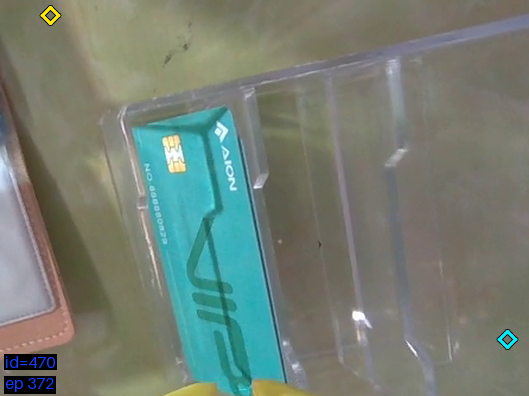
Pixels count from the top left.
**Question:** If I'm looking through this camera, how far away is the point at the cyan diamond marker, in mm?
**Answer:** 186 mm

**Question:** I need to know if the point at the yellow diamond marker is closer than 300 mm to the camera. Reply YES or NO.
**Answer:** YES

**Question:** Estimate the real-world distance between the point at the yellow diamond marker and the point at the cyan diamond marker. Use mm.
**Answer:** 208 mm

